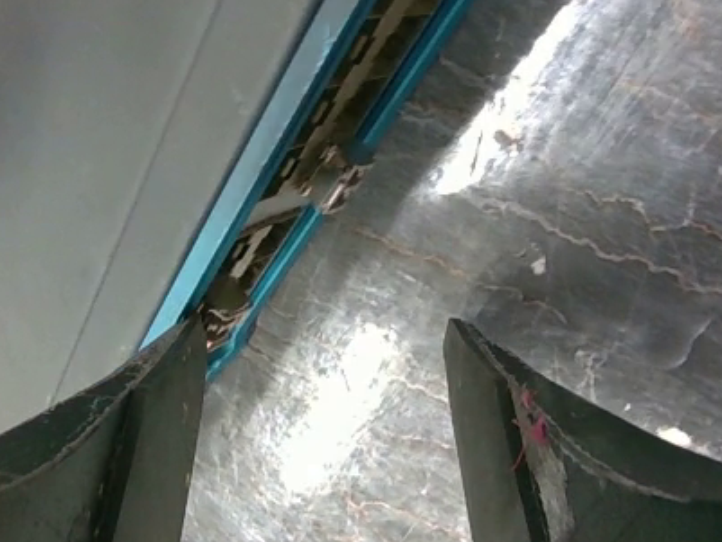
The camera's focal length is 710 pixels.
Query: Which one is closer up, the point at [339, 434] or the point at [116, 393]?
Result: the point at [116, 393]
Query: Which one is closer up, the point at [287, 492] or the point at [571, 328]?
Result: the point at [571, 328]
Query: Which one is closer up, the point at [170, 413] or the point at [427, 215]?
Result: the point at [170, 413]
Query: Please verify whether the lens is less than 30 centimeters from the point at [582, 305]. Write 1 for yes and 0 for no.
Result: 1
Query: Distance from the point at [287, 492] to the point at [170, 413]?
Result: about 11.3 centimeters
